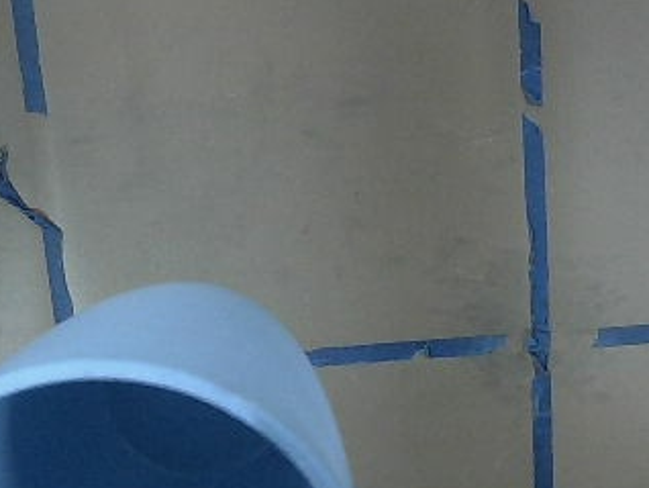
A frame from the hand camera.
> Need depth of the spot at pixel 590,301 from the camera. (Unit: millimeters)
475 mm
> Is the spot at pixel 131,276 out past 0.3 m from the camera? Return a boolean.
True
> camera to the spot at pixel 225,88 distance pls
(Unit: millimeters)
445 mm
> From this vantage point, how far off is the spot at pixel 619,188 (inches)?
18 in
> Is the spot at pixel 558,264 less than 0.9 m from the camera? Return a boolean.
True
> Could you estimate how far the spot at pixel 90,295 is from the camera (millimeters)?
467 mm
